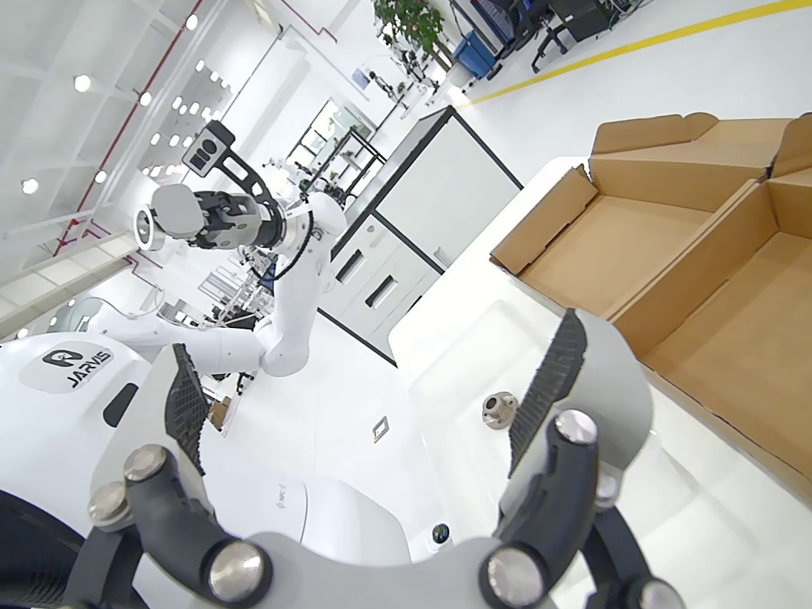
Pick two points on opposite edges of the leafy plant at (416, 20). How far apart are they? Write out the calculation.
Actual size ≈ 75.2 cm
Edges: (373, 6), (442, 29)
Size in the image = √((442 - 373)² + (29 - 6)²) = 73 px
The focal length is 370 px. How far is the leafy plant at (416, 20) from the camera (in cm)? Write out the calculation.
Depth = focal length × actual size / size in the image = 370 × 75.2 / 73 = 381.2 cm
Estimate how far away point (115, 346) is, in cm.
44.4
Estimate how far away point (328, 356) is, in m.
3.53
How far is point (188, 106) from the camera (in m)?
5.42
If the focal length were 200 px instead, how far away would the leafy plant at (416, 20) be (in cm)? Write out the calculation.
Depth = focal length × actual size / size in the image = 200 × 75.2 / 73 = 206.0 cm
